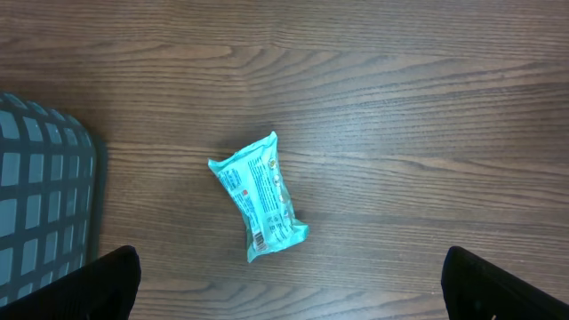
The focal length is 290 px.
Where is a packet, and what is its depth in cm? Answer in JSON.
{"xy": [247, 173], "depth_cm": 31.7}
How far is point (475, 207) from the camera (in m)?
0.341
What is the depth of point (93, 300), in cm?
7.5
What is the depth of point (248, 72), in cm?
34.5
